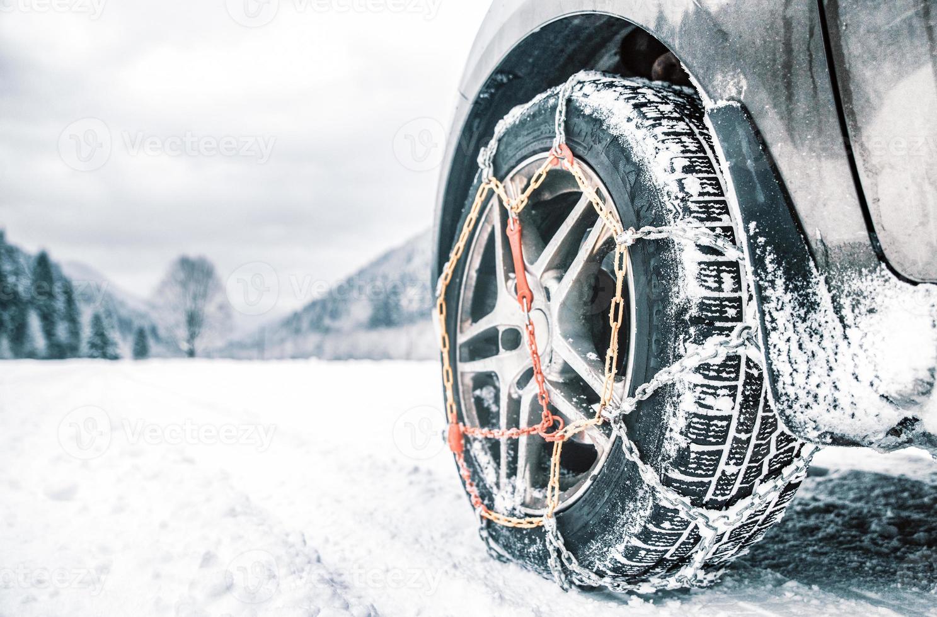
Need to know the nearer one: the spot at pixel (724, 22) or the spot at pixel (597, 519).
the spot at pixel (724, 22)

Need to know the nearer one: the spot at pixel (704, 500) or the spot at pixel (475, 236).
the spot at pixel (704, 500)

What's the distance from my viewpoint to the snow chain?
824 millimeters

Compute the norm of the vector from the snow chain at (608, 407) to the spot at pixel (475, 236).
425 millimeters

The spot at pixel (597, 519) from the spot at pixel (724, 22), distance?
594 millimeters

